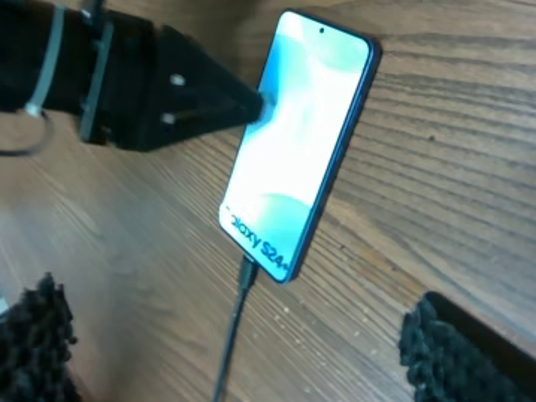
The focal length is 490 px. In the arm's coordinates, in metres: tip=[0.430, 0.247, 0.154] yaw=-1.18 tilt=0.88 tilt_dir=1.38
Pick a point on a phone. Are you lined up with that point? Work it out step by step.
Phone: at (323, 57)
Spot straight below the gripper: (519, 220)
Gap right in the picture ≈ -0.100 m
Gap up in the picture ≈ 0.081 m
Picture right, in the arm's axes = (cos(yaw), sin(yaw)) = (cos(-1.18), sin(-1.18)) = (0.381, -0.925)
Picture up, in the arm's axes = (-sin(yaw), cos(yaw)) = (0.925, 0.381)
Move = gap right × picture right + gap up × picture up = -0.100 × (0.381, -0.925) + 0.081 × (0.925, 0.381) = (0.037, 0.123) m
Goal = tip + move = (0.430, 0.247) + (0.037, 0.123) = (0.467, 0.370) m
Distance to move = √(0.037² + 0.123²) = 0.128 m
Lined up (within 0.02 m)? 0.128 ≥ 0.02, so no
